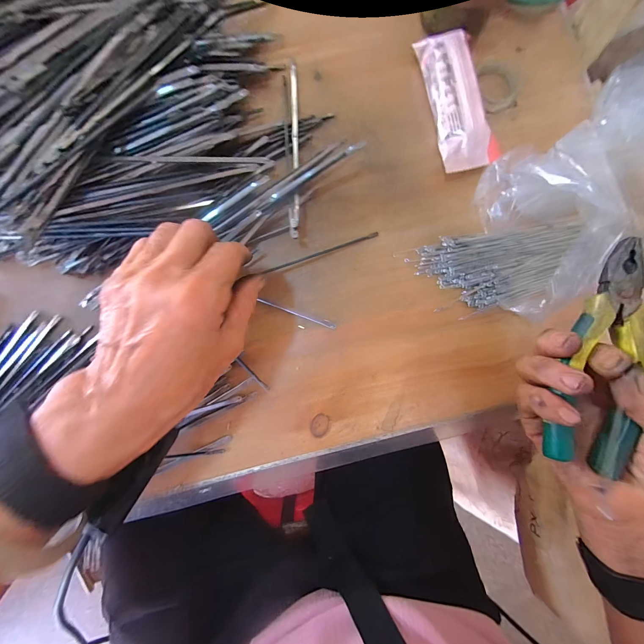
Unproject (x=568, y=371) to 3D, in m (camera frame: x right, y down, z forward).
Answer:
(0.155, 0.031, 0.171)

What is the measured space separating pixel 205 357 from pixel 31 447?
8.9cm

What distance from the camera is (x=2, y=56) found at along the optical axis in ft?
0.614

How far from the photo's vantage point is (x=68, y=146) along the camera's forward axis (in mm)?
187

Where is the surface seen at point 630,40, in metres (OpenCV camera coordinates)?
(0.375, -0.342, 0.329)

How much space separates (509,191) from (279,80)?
0.240 metres

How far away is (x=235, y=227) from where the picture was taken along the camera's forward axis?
0.762 feet

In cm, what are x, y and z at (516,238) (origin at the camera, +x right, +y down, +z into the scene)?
(17.7, -7.6, 24.6)

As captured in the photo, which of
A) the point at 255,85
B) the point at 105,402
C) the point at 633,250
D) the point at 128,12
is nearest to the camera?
the point at 105,402

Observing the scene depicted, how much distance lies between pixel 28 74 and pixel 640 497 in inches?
19.51

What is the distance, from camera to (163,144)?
0.222 metres

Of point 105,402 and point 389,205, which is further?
point 389,205

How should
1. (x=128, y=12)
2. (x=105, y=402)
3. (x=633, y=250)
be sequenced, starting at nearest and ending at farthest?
(x=105, y=402), (x=633, y=250), (x=128, y=12)

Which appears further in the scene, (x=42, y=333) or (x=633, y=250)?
(x=42, y=333)

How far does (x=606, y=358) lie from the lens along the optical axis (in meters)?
0.162

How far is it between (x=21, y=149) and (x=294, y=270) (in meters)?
0.206

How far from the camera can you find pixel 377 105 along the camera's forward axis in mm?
265

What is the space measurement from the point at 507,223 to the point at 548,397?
151mm

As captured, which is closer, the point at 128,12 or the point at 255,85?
the point at 128,12

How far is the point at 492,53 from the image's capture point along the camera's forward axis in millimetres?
273

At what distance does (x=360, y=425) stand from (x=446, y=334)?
0.114 metres

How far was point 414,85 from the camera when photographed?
26.4cm

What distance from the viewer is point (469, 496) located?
0.609 metres
